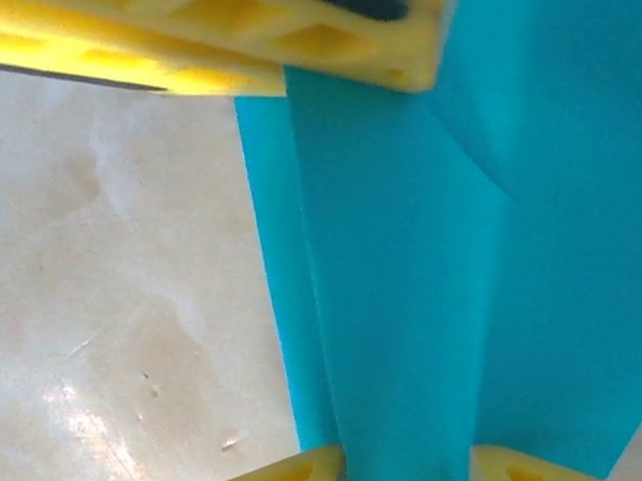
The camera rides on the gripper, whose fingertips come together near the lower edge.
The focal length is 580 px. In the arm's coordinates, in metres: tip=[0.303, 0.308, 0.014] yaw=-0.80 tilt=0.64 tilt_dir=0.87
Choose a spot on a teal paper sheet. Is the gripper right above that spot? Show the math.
Teal paper sheet: pixel (493, 247)
Going straight down, the gripper lands at: (412, 473)
Offset right in the image: about 0.014 m
Offset up in the image: about 0.038 m
Image right, in the arm's axes = (cos(yaw), sin(yaw)) = (cos(-0.80), sin(-0.80)) = (0.697, -0.717)
Image up, in the arm's axes = (-sin(yaw), cos(yaw)) = (0.717, 0.697)
Move = offset right * image right + offset up * image up = 0.014 * (0.697, -0.717) + 0.038 * (0.717, 0.697) = (0.037, 0.016) m
Target = tip + move = (0.303, 0.308) + (0.037, 0.016) = (0.340, 0.324) m
Length of the move = sqrt(0.037^2 + 0.016^2) = 0.040 m
Lined up (within 0.02 m)? 0.040 >= 0.02, so no
